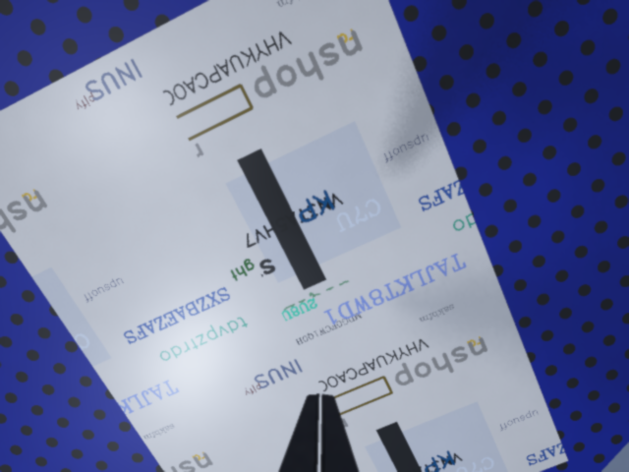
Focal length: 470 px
camera depth of pixel (542, 335): 24.9 cm
camera depth of pixel (472, 458): 27.0 cm
camera depth of pixel (337, 214): 23.0 cm
camera depth of pixel (236, 97): 21.5 cm
